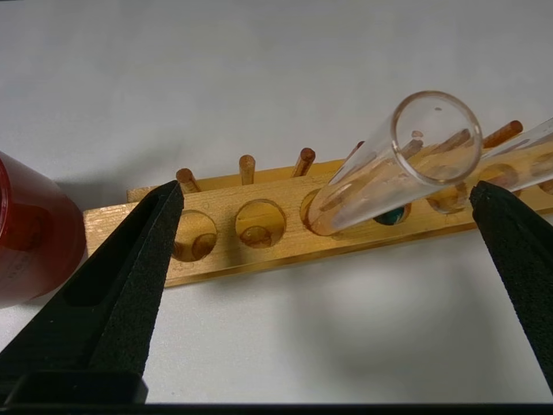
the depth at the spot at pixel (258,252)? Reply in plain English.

The camera is 15.9 centimeters from the spot at pixel (258,252).

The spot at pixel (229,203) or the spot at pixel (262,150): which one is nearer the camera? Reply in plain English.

The spot at pixel (229,203) is nearer.

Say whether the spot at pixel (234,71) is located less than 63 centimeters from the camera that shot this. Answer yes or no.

yes

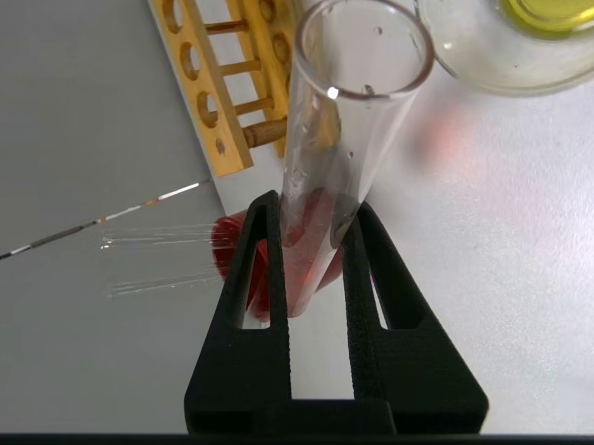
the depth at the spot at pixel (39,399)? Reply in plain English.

The camera is 36.5 centimeters from the spot at pixel (39,399).

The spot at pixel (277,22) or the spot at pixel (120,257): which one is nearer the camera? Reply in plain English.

The spot at pixel (277,22) is nearer.

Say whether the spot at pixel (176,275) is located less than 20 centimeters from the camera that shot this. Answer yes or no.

no

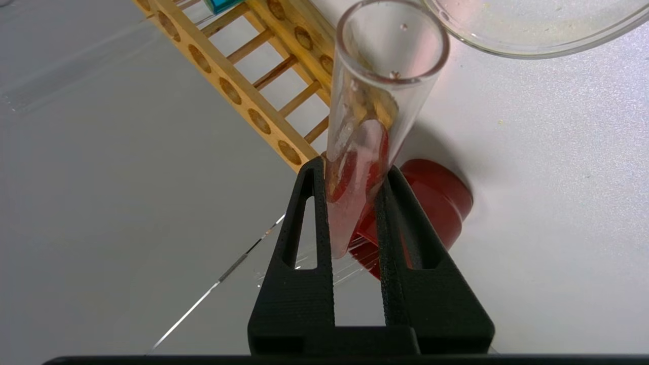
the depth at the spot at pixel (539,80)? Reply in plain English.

The camera is 16.7 centimeters from the spot at pixel (539,80).

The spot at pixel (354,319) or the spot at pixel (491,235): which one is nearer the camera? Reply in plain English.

The spot at pixel (491,235) is nearer.

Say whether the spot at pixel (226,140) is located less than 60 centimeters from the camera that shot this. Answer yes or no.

yes

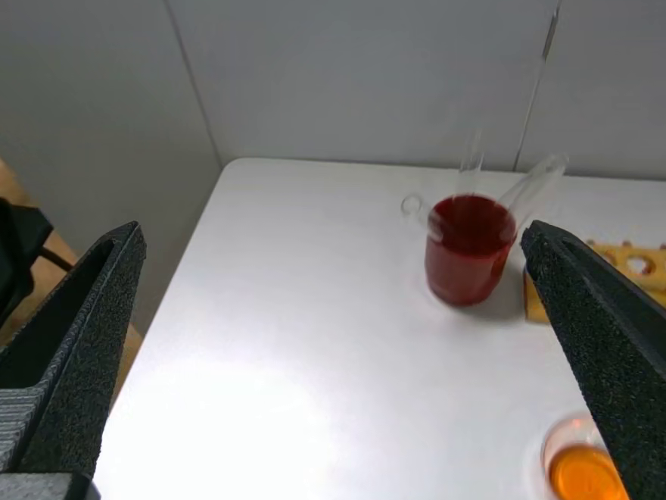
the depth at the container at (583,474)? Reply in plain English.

The camera is 41.1 centimeters from the container at (583,474).

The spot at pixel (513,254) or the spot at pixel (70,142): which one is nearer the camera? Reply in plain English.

The spot at pixel (513,254) is nearer.

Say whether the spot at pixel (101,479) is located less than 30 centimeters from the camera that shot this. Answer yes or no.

no

